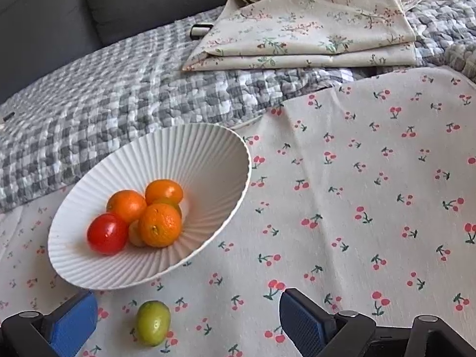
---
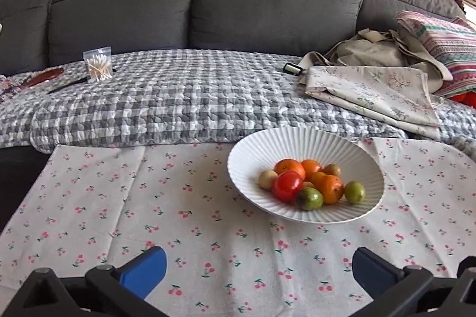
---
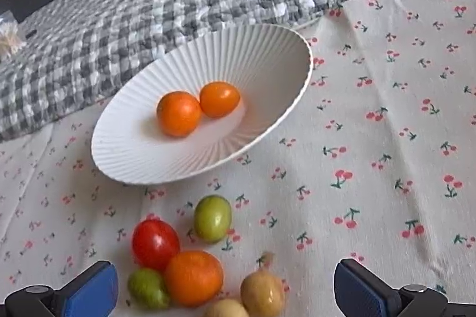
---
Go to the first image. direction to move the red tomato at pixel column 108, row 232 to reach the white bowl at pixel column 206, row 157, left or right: right
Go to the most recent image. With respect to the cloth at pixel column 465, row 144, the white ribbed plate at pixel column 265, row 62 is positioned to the left in the frame.
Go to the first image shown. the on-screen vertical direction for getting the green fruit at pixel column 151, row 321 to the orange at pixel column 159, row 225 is up
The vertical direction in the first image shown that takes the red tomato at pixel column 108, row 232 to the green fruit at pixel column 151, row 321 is down.
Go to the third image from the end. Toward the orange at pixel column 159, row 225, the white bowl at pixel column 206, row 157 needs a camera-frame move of 4.1 cm to the left, 6.5 cm down and 7.0 cm back.
